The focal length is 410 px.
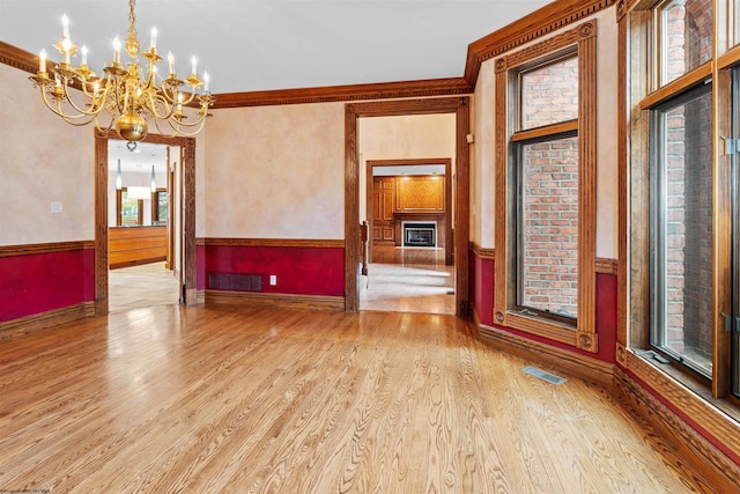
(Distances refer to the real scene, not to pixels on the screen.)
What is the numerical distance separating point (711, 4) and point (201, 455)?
3130 millimetres

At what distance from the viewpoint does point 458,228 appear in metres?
4.73

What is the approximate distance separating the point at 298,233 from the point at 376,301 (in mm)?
1392

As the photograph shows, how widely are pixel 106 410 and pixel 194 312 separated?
2532 mm

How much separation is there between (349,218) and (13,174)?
3.26 metres

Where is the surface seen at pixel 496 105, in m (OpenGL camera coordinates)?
(1.08, 1.20, -3.51)

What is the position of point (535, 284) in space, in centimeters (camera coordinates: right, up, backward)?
(138, -31, -342)

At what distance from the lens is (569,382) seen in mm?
2791

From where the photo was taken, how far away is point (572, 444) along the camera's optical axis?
202 cm

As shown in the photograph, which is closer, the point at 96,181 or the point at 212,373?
the point at 212,373

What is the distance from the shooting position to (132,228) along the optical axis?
922 centimetres

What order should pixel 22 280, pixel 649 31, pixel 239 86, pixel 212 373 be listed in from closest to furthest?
pixel 649 31, pixel 212 373, pixel 22 280, pixel 239 86

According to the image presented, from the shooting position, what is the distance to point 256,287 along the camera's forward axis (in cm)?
524

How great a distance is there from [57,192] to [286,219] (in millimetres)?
2341

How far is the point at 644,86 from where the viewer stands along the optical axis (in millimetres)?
2441

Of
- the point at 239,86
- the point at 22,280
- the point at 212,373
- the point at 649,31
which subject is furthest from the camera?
the point at 239,86

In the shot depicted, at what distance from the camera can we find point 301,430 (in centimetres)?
213

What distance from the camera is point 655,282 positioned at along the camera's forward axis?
2412 mm

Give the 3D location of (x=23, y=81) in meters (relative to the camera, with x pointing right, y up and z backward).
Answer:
(-3.24, 1.55, -3.86)

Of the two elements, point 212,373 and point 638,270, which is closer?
point 638,270

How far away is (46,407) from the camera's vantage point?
2.37m

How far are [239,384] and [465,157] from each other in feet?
10.9

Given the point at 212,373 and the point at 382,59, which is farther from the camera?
the point at 382,59
